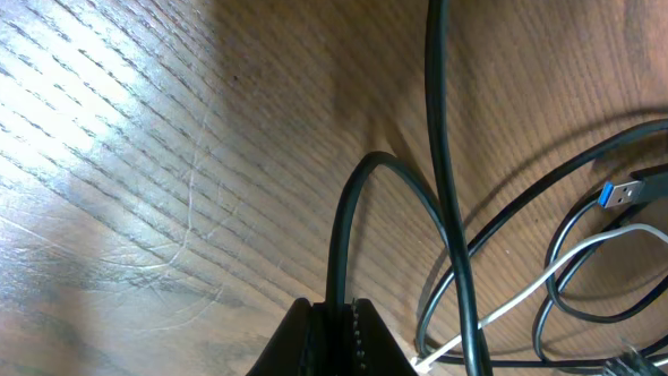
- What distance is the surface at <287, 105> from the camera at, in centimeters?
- Approx. 11.8 centimeters
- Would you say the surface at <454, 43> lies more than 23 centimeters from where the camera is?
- No
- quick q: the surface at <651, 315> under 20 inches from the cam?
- Yes
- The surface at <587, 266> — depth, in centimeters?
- Approx. 21.7 centimeters
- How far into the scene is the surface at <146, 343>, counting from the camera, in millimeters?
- Approx. 159 millimeters
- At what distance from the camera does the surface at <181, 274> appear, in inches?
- Approx. 5.6 inches
